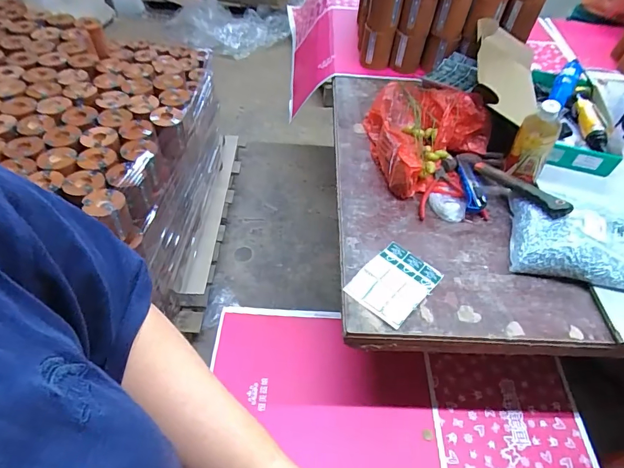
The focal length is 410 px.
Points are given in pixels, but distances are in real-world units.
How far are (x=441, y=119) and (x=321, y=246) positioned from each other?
78.3 cm

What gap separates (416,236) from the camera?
724 mm

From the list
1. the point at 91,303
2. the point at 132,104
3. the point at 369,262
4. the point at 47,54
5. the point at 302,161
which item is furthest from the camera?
the point at 302,161

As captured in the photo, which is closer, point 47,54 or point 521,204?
point 521,204

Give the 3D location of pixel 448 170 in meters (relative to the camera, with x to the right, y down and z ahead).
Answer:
(0.283, -0.131, 0.841)

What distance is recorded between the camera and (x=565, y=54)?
1344 mm

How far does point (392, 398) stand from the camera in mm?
768

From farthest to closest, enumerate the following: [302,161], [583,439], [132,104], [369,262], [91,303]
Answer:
[302,161] > [132,104] > [583,439] > [369,262] > [91,303]

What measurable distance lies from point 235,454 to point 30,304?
0.146 m

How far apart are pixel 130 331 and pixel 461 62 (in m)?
1.024

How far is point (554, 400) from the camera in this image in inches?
30.93

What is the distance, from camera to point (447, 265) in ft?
2.236

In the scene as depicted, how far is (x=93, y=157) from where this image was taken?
2.962ft

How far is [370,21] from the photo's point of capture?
107.9 centimetres

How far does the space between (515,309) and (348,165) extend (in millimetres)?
416

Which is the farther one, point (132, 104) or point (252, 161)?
point (252, 161)

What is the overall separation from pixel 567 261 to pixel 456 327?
0.229 meters

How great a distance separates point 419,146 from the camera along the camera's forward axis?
0.836 m

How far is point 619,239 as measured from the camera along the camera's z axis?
2.328ft

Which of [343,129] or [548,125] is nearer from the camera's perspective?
[548,125]

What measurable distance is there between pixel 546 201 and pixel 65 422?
758mm

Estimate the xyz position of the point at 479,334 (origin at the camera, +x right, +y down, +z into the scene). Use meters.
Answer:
(0.248, 0.148, 0.600)

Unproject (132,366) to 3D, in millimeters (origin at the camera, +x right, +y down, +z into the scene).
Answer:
(-116, 86, 267)
